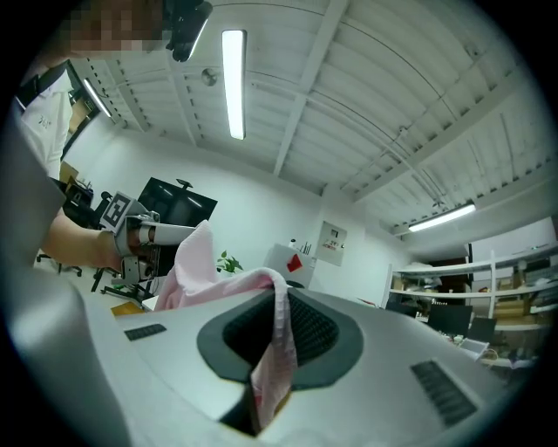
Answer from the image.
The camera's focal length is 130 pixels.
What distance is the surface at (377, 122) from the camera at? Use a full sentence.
The z-distance from the camera to the surface at (377, 122) is 1.01 m.

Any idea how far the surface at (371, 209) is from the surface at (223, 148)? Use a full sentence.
The Euclidean distance from the surface at (371, 209) to the surface at (223, 148) measures 3.17 m.

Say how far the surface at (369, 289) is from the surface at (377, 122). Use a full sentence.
The segment joining the surface at (369, 289) and the surface at (377, 122) has a length of 2.50 m.

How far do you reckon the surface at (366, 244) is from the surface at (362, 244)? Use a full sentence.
The real-world distance between the surface at (366, 244) and the surface at (362, 244) is approximately 0.25 m.

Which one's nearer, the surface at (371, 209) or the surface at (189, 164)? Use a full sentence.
Comparing the surface at (371, 209) and the surface at (189, 164), the smaller distance from the camera belongs to the surface at (189, 164).

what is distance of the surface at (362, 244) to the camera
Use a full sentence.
The surface at (362, 244) appears at a camera distance of 2.02 m.

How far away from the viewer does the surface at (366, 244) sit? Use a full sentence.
The camera depth at the surface at (366, 244) is 2.17 m.

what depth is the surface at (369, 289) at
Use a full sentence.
Relative to the camera, the surface at (369, 289) sits at a depth of 1.93 m.

